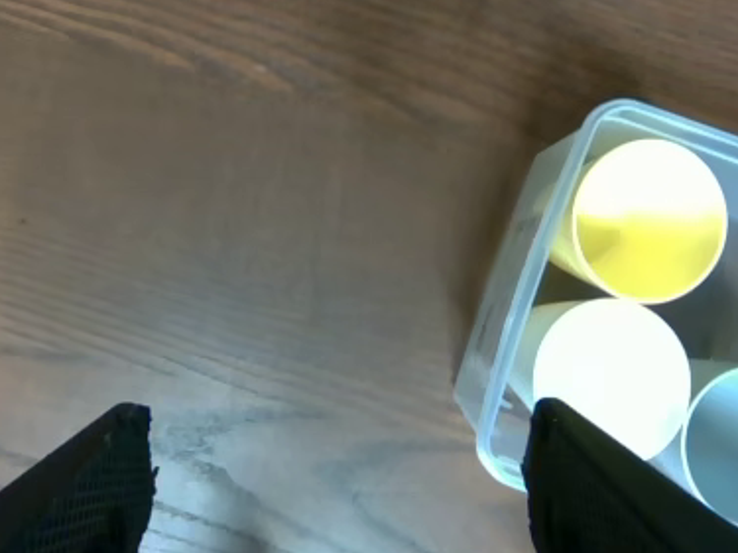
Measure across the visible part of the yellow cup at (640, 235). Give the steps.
Actual size ≈ 7.7 cm
Opposite edges: (611, 294), (684, 148)
Apparent size = √((684 - 611)² + (294 - 148)²) = 163 px
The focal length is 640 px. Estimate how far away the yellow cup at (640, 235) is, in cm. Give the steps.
Distance from the camera = focal length · actual size / apparent size = 640 · 7.7 / 163 = 30.2 cm
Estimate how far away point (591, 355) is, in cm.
29.7
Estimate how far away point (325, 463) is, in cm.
37.8
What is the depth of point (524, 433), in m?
0.379
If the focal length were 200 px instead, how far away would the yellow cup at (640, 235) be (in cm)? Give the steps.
Distance from the camera = focal length · actual size / apparent size = 200 · 7.7 / 163 = 9.4 cm
